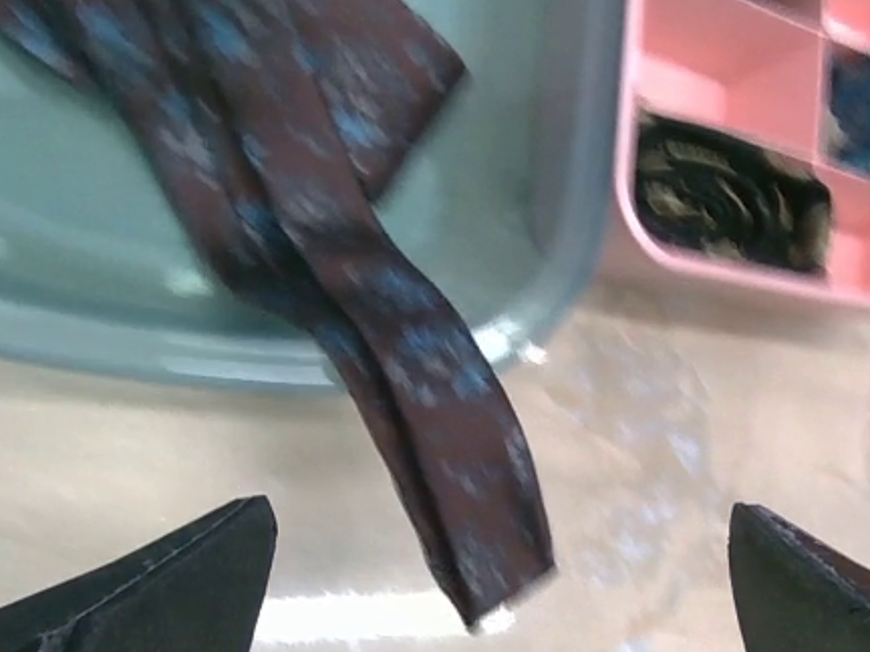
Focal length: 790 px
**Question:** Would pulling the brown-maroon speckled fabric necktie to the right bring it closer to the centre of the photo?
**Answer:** yes

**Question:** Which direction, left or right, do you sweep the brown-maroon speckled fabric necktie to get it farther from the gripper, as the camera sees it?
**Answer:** left

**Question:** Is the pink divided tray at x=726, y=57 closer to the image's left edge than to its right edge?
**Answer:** no

